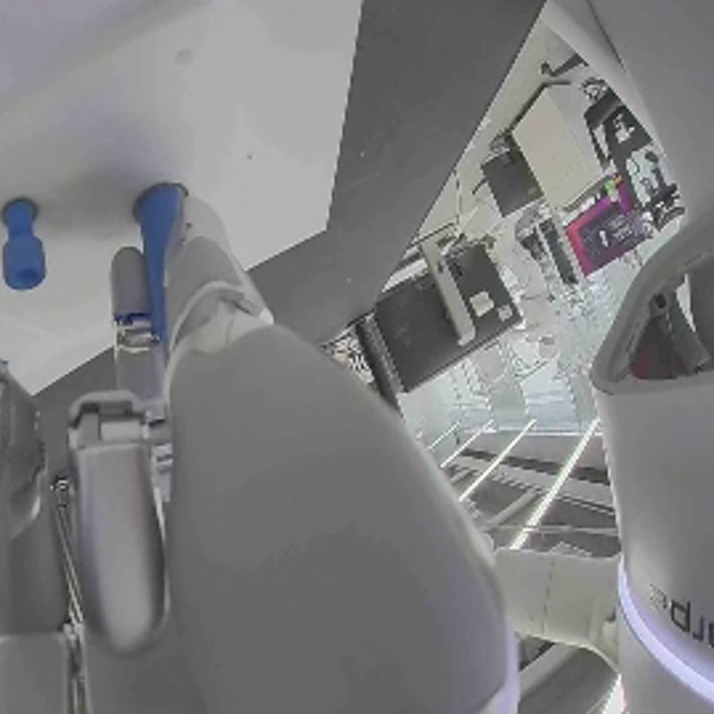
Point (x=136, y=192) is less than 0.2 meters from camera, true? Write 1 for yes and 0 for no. 1
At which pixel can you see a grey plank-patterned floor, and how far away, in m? I can't spot any grey plank-patterned floor.
